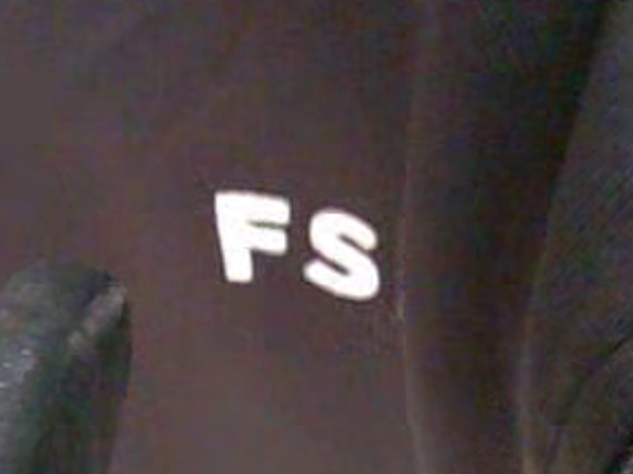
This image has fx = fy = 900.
Prompt: So how far away from us is the surface at (232, 261) in this picture? In meters, please. Reply in plain English.
Response: Looks like 0.183 m.

Prompt: Using depth, how far is the surface at (232, 261) from the surface at (609, 51)? In meters, please. Reply in plain English.
Response: Roughly 0.112 m.

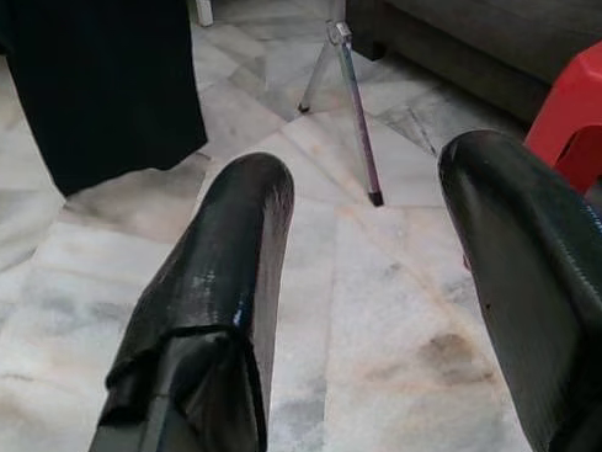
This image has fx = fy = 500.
Prompt: So how far away from us is the surface at (84, 301) in this picture? In meters, please. Reply in plain English.
Response: Looks like 0.906 m.

Prompt: Using depth, how far is the surface at (236, 131) from the surface at (389, 262)? In meters, please. Reply in plain English.
Response: Roughly 0.528 m.

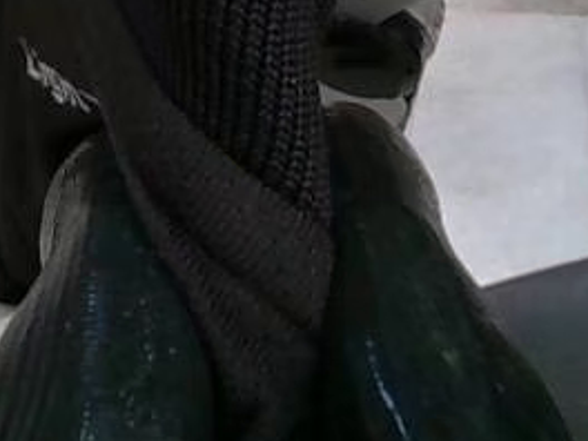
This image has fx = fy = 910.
Prompt: So how far away from us is the surface at (379, 41) in this picture? In meters, please. Reply in plain English.
Response: Looks like 0.529 m.

Prompt: Using depth, how far is the surface at (326, 344) from the surface at (132, 123)? In meters, please. Reply in plain English.
Response: Roughly 0.021 m.

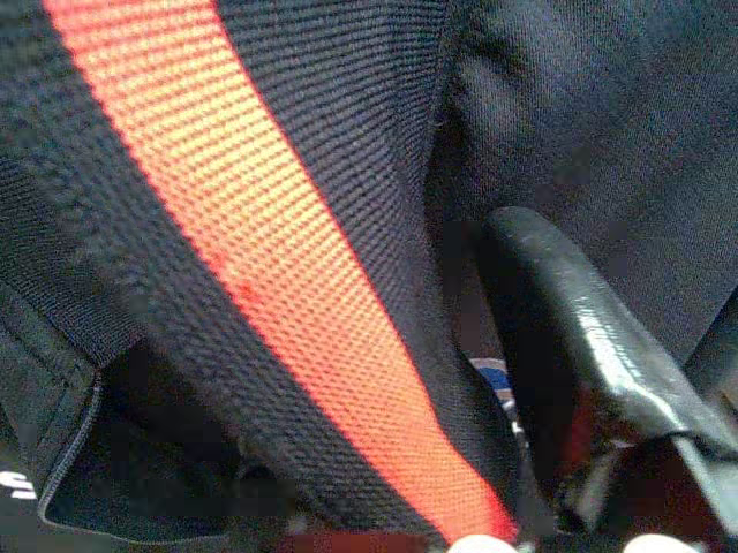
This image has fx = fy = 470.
Prompt: So how far away from us is the surface at (624, 104) in this picture? In meters, please. Reply in plain English.
Response: Looks like 0.084 m.

Prompt: Using depth, how far is the surface at (571, 333) from the surface at (624, 104)? In meters, please. Reply in plain English.
Response: Roughly 0.051 m.

